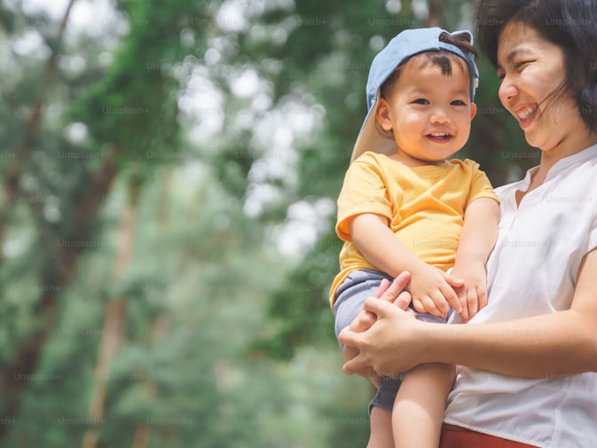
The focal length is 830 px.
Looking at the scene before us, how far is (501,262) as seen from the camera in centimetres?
188

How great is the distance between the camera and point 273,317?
1096 centimetres

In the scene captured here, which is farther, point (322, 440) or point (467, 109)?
point (322, 440)

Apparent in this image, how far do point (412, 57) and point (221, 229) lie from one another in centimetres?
2053

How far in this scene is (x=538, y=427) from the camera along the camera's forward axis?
5.65ft

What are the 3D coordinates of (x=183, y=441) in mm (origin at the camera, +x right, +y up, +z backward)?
(-2830, -5330, -20202)

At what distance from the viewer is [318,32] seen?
388 inches

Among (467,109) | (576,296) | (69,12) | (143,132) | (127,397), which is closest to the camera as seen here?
(576,296)

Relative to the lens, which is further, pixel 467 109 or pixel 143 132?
pixel 143 132

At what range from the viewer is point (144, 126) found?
29.3 feet

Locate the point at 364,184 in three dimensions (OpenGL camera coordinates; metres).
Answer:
(0.17, 0.10, -2.12)

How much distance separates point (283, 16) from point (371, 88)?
25.6 feet

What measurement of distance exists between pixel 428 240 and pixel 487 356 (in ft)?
1.36

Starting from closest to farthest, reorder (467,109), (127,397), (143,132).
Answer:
(467,109), (143,132), (127,397)

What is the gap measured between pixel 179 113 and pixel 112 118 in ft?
2.67

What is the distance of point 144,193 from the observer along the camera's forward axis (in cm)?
2101

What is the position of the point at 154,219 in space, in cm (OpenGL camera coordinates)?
(-399, 12, -2277)

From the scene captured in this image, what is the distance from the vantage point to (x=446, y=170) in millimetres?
2180

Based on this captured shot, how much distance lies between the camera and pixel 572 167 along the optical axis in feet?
6.32

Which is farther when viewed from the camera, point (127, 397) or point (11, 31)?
point (127, 397)

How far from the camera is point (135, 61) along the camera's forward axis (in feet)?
28.6

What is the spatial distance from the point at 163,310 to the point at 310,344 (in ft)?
23.8

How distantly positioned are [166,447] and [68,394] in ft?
16.8
